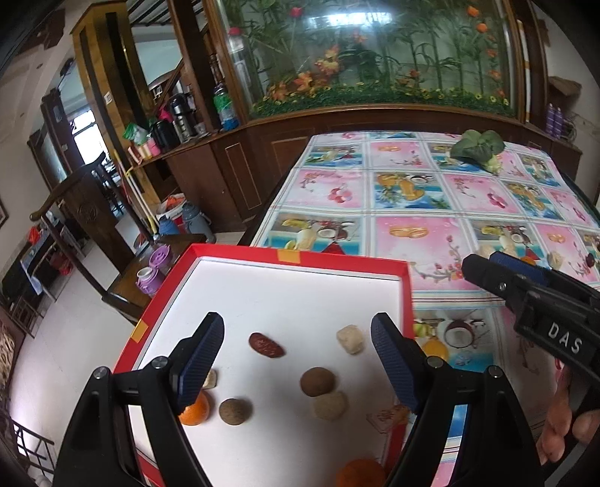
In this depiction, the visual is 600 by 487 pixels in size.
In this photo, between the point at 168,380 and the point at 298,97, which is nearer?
the point at 168,380

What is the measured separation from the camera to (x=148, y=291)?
43.2 centimetres

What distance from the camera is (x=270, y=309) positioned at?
0.731 ft

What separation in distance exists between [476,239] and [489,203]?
0.110m

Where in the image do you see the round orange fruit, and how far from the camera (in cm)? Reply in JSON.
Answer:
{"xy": [194, 412], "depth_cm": 13.2}

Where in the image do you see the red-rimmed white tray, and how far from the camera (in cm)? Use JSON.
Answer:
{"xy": [338, 259], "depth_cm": 22.9}

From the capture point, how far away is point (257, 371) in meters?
0.178

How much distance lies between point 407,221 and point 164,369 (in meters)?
0.309

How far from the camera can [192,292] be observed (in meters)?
0.253

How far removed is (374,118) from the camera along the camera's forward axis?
3.382 feet

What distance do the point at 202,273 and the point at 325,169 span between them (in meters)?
0.306

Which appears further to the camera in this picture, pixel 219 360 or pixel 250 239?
pixel 250 239

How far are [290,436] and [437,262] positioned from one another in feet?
0.758

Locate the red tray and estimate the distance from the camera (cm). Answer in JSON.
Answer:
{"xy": [300, 259], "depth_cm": 24.3}

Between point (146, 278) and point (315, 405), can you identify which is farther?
point (146, 278)

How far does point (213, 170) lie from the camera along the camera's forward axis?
4.333ft

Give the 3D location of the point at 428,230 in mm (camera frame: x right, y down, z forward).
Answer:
(172, -30, 269)

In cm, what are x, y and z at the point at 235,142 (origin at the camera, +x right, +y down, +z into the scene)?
(-38.2, -67.8, 126.4)

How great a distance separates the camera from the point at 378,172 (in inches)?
15.78

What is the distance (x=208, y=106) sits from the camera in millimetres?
1158
